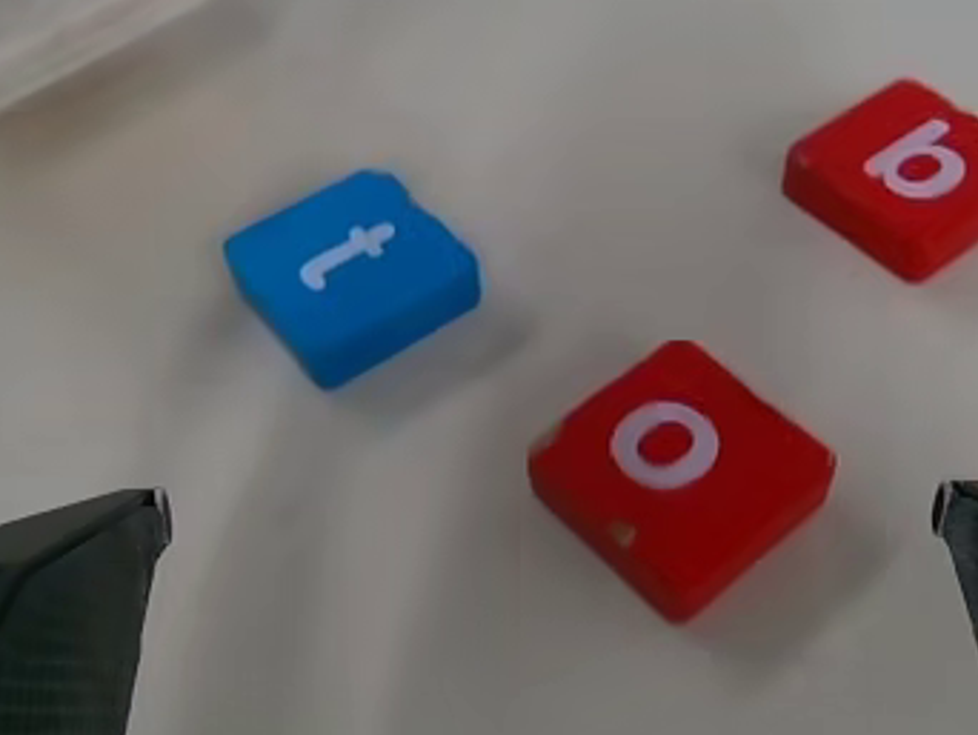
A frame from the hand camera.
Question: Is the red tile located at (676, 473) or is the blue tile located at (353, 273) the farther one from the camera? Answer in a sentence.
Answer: In terms of distance to the camera, between the red tile located at (676, 473) and the blue tile located at (353, 273) the larger belongs to the blue tile.

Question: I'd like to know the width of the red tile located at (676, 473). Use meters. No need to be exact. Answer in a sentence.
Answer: The breadth of the red tile located at (676, 473) is about 0.03 m.

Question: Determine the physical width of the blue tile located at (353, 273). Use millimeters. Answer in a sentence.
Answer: From the image, the width of the blue tile located at (353, 273) is estimated at 33 mm.

